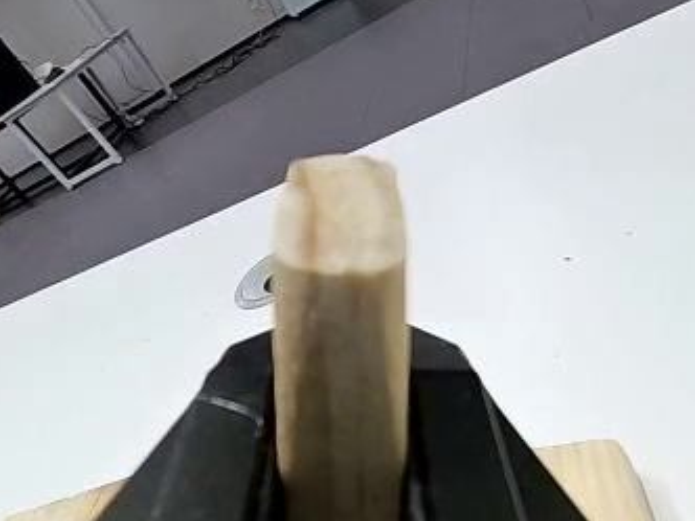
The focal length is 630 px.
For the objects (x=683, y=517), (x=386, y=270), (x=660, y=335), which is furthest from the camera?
(x=660, y=335)

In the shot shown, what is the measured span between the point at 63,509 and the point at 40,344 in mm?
295

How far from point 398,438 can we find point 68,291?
0.584 metres

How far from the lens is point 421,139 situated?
16.77 inches

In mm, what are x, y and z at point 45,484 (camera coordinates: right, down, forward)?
(-159, 118, 328)

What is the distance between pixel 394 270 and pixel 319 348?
10 millimetres

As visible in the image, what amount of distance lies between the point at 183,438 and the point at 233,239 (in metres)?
0.408

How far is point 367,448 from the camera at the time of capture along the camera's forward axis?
0.063 metres

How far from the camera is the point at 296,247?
0.202 feet

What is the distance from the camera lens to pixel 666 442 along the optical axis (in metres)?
0.169

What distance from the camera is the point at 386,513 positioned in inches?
2.52

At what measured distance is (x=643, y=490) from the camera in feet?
0.527

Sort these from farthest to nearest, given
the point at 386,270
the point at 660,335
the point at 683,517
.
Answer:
the point at 660,335
the point at 683,517
the point at 386,270

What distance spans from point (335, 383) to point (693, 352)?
16.8 centimetres

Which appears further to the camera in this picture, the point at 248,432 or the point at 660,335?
the point at 660,335

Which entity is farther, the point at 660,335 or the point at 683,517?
the point at 660,335

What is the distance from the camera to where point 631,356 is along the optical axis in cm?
20.2

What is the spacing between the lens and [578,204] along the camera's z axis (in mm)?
281

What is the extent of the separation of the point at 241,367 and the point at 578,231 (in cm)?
22.2

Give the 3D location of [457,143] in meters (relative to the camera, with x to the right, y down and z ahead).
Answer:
(0.068, -0.072, 0.394)

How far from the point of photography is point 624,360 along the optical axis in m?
0.202

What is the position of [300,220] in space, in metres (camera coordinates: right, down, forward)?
(-0.005, -0.004, 0.065)
